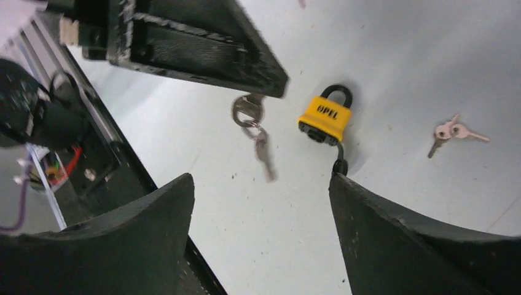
Prompt: With the gripper fingers opening to 10 centimeters, is the padlock too wide to fit between them? Answer yes or no.
Response: No.

Prompt: With the wrist camera held in place, toward which side should the key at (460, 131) be moved to centre it horizontally in the image?
Response: Left.

Prompt: i want the padlock at (322, 121) where the key at (460, 131) is. how far left/right, up/down and forward/back in camera terms? Use centimeters.
Response: Right: 12.9 centimeters, down: 1.1 centimeters, back: 1.5 centimeters.

